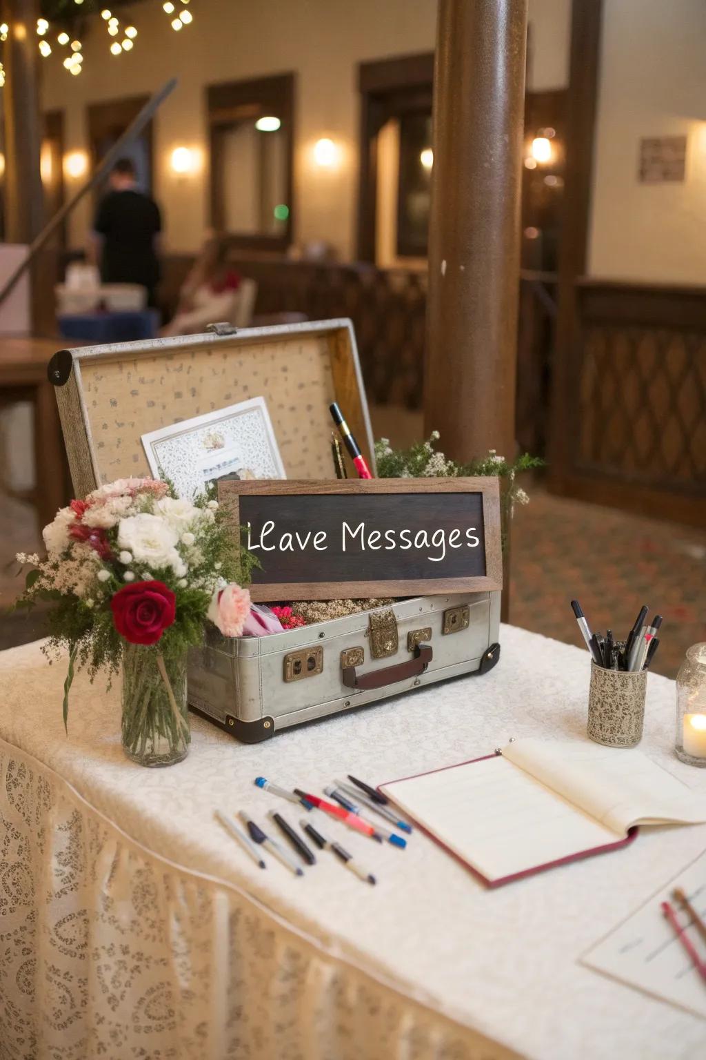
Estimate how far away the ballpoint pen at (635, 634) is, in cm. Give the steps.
Edge pixels: (644, 605), (627, 671)
True size parallel to the image plane ≈ 8.6 cm
Apparent size = √((644 - 627)² + (671 - 605)²) = 68 px
Focal length ≈ 1050 px
Distance from the camera = focal length × true size / apparent size = 1050 × 8.6 / 68 = 132.8 cm
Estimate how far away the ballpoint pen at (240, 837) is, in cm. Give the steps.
Edge pixels: (216, 811), (266, 867)
True size parallel to the image plane ≈ 7.8 cm
Apparent size = √((266 - 216)² + (867 - 811)²) = 75 px
Distance from the camera = focal length × true size / apparent size = 1050 × 7.8 / 75 = 109.2 cm
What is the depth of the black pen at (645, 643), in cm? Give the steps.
Edge pixels: (657, 614), (638, 672)
True size parallel to the image plane ≈ 7.7 cm
Apparent size = √((657 - 638)² + (672 - 614)²) = 61 px
Distance from the camera = focal length × true size / apparent size = 1050 × 7.7 / 61 = 132.5 cm
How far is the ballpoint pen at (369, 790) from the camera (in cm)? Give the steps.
Edge pixels: (349, 774), (386, 805)
True size parallel to the image plane ≈ 5.4 cm
Apparent size = √((386 - 349)² + (805 - 774)²) = 48 px
Distance from the camera = focal length × true size / apparent size = 1050 × 5.4 / 48 = 118.1 cm
